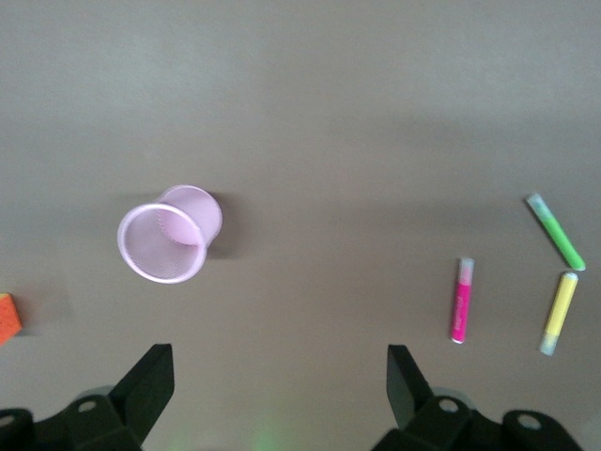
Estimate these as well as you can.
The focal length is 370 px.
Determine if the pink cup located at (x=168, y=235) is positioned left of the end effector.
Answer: yes
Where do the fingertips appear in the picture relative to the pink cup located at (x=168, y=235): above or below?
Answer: below
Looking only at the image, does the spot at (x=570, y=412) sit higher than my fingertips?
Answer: no
